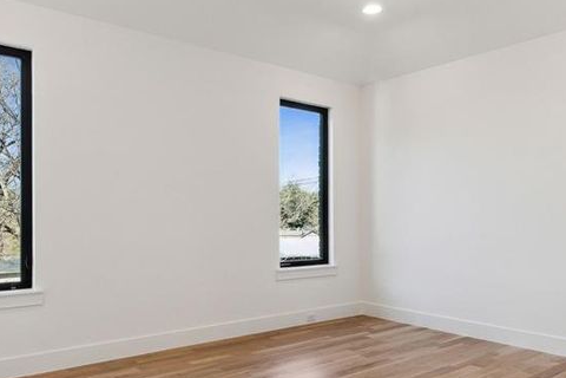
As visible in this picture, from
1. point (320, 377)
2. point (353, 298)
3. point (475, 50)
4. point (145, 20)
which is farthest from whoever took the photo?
point (353, 298)

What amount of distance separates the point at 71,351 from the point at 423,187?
3.95 metres

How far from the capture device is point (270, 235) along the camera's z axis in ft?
17.3

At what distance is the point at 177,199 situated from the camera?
455cm

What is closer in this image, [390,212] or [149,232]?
[149,232]

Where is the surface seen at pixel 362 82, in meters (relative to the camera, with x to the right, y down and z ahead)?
(0.97, -1.30, 6.21)

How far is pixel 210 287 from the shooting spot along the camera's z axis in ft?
15.5

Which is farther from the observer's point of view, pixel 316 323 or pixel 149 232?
pixel 316 323

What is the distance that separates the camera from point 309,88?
575cm

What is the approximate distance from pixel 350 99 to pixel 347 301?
2483 millimetres

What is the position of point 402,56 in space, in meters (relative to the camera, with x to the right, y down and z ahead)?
(1.30, -1.44, 5.55)

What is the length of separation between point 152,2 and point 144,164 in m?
1.36

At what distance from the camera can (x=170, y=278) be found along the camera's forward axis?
14.6ft

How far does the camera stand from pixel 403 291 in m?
5.69

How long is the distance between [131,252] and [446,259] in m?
3.27

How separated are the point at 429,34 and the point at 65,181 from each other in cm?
376

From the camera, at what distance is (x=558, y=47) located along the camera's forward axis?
455 cm

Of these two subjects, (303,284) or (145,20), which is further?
(303,284)

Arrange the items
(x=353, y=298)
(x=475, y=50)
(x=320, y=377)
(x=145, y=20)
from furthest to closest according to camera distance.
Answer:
1. (x=353, y=298)
2. (x=475, y=50)
3. (x=145, y=20)
4. (x=320, y=377)

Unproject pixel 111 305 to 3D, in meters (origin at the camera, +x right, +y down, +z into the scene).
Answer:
(-1.46, 0.99, 4.05)

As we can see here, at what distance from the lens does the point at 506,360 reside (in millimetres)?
4158

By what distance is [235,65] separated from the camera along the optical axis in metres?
5.09

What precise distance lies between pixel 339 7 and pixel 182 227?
2.52m
